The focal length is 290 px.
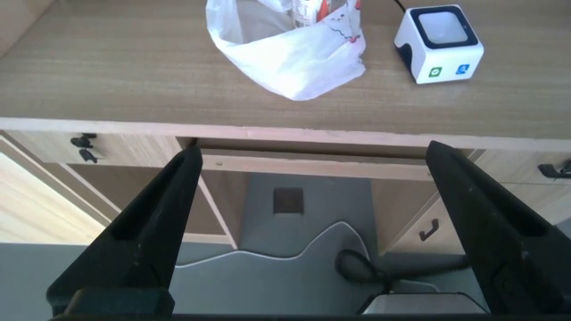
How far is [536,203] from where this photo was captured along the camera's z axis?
1.975ft

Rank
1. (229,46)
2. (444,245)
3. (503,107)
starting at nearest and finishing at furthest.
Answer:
(229,46), (503,107), (444,245)

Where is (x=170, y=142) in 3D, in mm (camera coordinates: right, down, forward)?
(-182, -42, 475)

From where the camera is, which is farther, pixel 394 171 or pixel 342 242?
pixel 342 242

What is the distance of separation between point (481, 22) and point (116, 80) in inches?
25.99

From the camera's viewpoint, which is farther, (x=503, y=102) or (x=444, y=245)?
(x=444, y=245)

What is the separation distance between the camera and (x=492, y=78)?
468 millimetres

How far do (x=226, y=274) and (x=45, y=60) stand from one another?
74.8 cm

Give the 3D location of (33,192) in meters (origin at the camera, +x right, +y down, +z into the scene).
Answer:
(-0.559, 0.052, 0.656)

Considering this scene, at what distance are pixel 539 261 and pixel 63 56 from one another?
2.118 ft

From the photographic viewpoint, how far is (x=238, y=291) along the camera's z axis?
945 mm

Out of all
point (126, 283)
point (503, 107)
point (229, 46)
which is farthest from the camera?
point (503, 107)

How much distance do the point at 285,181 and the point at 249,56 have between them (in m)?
0.80

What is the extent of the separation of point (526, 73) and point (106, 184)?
2.898 ft

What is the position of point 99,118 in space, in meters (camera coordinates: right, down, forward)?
(-0.264, -0.072, 0.420)

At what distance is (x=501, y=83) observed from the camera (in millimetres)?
462

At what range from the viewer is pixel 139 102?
437 millimetres

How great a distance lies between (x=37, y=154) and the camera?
53.1 centimetres

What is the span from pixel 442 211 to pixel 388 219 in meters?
0.26

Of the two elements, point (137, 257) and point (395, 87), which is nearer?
point (137, 257)

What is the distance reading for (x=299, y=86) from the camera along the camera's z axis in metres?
0.41

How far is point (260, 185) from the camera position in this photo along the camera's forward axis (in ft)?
3.75

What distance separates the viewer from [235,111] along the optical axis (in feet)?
1.40
